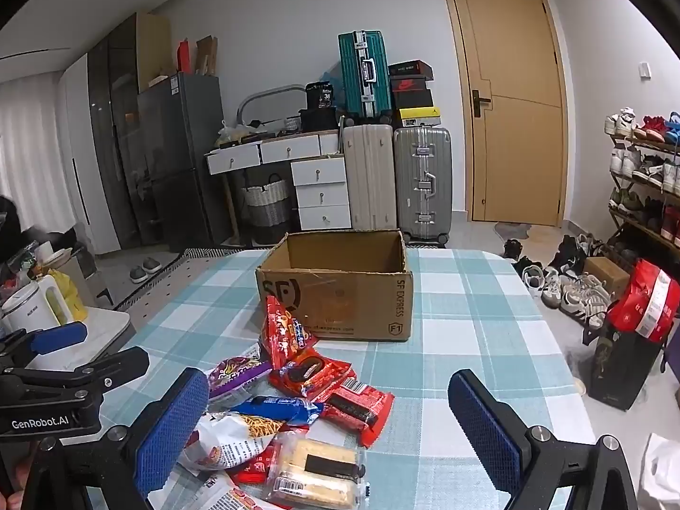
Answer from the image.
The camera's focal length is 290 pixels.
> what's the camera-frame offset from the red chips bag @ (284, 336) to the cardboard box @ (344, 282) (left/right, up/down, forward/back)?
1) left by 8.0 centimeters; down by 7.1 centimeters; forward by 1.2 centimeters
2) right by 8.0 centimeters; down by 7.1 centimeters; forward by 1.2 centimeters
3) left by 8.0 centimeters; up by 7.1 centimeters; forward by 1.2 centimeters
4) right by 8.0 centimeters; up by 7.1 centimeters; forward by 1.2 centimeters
4
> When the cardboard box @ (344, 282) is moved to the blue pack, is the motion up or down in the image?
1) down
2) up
1
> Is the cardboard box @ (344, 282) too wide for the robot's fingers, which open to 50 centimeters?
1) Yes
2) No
2
